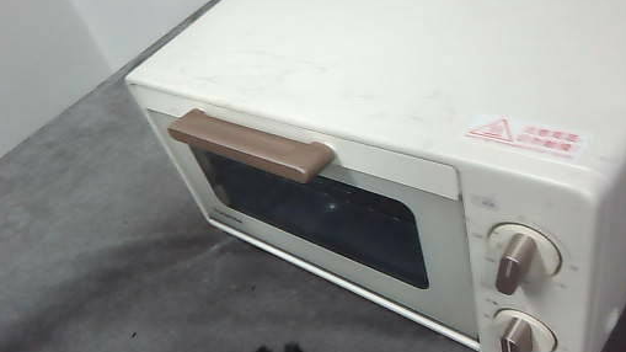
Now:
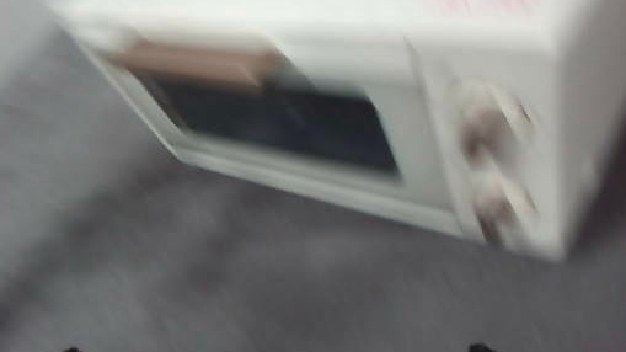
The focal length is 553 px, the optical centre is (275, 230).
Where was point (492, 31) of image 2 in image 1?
[538, 178]
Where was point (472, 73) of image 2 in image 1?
[514, 209]
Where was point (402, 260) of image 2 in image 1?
out of view
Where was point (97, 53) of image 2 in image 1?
[155, 117]
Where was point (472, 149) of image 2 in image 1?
[505, 278]
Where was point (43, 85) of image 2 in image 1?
[93, 133]
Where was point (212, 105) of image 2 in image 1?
[255, 184]
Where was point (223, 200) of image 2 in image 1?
[248, 272]
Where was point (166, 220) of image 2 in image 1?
[190, 283]
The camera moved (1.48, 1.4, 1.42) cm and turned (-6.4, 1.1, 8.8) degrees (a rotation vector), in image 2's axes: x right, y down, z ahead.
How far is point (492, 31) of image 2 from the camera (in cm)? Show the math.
Same point in image 1: (538, 178)
Lens distortion: small
Corrected for the turn = (538, 178) rotated by (6.4, -1.1, -8.8) degrees = (515, 76)
Shift in y = 76 - 31 = 45 px
Pixels from centre = 76 - 230 = -154 px
Depth = (focal length * move down - pixels from centre * move ahead) / shift = (553 * 1.4 - (-154) * 1.42) / 45 = (774.2 - (-218.68)) / 45 = 992.88 / 45 = 22.1 cm
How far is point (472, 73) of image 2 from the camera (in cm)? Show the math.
Same point in image 1: (514, 209)
Lens distortion: small
Corrected for the turn = (514, 209) rotated by (6.4, -1.1, -8.8) degrees = (494, 111)
Shift in y = 111 - 73 = 38 px
Pixels from centre = 111 - 230 = -119 px
Depth = (focal length * move down - pixels from centre * move ahead) / shift = (553 * 1.4 - (-119) * 1.42) / 38 = (774.2 - (-168.98)) / 38 = 943.18 / 38 = 24.8 cm
